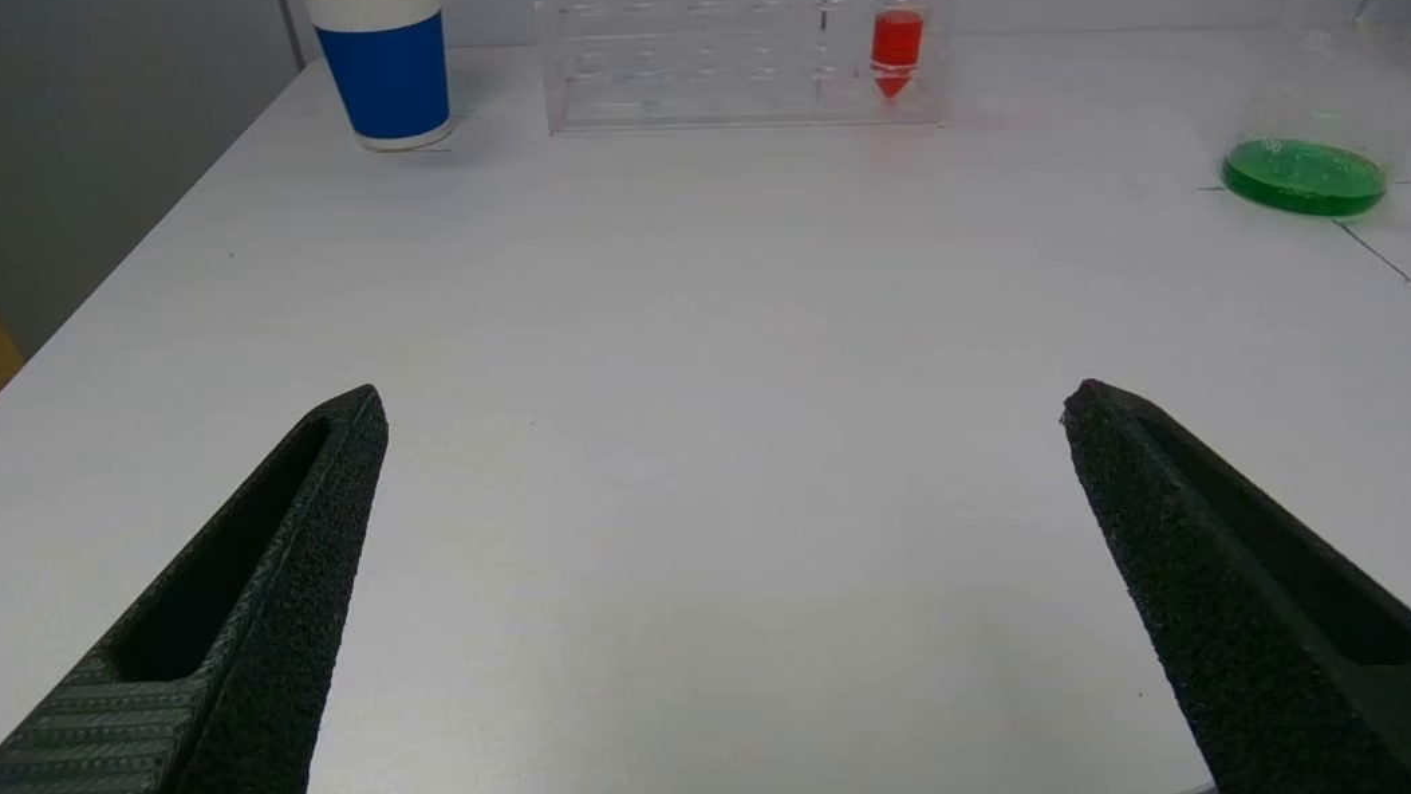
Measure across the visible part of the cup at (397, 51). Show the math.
Actual size: about 6.7 cm
Edge pixels: (326, 57), (444, 48)
Apparent size = sqrt((444 - 326)^2 + (57 - 48)^2) = 118 px
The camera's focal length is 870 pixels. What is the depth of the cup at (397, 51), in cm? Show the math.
Distance from the camera = focal length * actual size / apparent size = 870 * 6.7 / 118 = 49.4 cm
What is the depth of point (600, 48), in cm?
55.6
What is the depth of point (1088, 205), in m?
0.446
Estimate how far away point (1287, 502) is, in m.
0.286
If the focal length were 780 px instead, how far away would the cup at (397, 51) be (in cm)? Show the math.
Distance from the camera = focal length * actual size / apparent size = 780 * 6.7 / 118 = 44.3 cm
